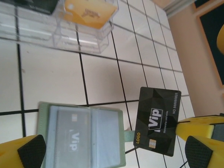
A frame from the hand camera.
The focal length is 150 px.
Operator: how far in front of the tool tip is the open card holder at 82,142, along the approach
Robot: 0.093 m
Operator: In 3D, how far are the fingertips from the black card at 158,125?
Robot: 0.111 m
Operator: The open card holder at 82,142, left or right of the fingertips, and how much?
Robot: Left by 0.048 m
